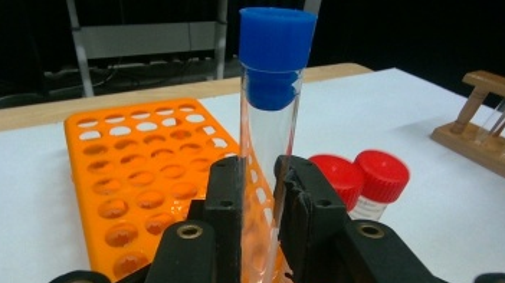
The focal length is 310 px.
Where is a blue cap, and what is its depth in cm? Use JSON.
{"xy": [276, 29], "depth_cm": 5.5}
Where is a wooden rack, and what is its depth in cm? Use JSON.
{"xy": [455, 134], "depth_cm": 38.0}
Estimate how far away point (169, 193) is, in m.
0.205
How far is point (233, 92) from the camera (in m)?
0.498
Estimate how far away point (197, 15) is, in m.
1.959
